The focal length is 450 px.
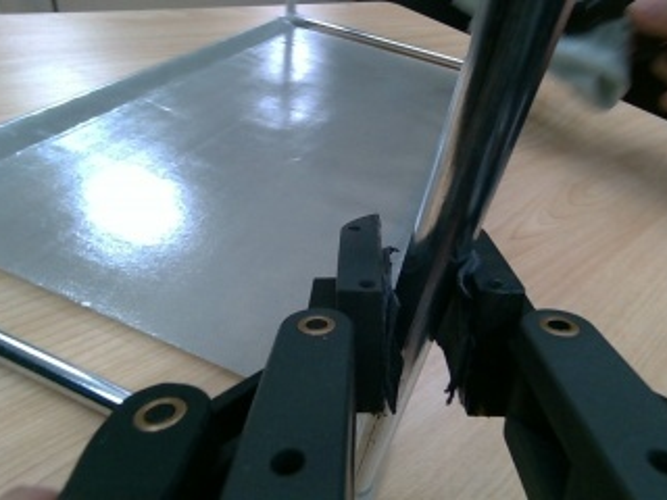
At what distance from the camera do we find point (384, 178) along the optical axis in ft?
0.995

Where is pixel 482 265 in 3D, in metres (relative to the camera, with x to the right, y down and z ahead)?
(0.028, 0.003, 0.084)

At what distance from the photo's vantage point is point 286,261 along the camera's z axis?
0.229 m

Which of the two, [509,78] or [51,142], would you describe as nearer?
[509,78]

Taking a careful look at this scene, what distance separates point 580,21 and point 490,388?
351 mm

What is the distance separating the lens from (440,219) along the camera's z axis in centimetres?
7.9

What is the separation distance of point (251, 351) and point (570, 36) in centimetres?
32.8

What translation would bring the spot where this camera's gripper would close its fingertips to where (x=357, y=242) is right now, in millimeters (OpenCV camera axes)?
(-12, -9, -16)

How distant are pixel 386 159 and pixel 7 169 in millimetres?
227

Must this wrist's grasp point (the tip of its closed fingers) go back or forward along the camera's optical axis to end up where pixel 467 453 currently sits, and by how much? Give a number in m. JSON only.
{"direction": "forward", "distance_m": 0.051}

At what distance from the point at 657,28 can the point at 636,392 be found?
0.332m

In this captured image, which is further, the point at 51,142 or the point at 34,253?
the point at 51,142

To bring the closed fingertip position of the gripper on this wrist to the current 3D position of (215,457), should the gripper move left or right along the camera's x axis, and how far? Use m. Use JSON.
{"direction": "left", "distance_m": 0.034}

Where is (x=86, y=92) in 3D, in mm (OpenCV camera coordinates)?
(-178, -114, 339)

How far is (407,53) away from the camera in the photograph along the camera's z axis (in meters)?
0.513

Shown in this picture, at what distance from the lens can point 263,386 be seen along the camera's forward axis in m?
0.062

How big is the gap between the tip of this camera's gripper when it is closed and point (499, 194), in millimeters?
220

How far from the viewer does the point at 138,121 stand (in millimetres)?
317

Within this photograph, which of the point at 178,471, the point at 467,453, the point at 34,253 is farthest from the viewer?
the point at 34,253

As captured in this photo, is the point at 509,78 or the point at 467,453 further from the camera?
the point at 467,453

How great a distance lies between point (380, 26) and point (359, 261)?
587mm

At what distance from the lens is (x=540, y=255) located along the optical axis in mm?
258

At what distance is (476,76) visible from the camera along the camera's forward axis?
0.067m

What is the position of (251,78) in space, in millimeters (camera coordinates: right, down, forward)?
(-71, -150, 399)

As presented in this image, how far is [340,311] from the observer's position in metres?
0.080

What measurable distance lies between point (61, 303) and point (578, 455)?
202 millimetres

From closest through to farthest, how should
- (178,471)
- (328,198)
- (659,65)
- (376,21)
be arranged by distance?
1. (178,471)
2. (328,198)
3. (659,65)
4. (376,21)
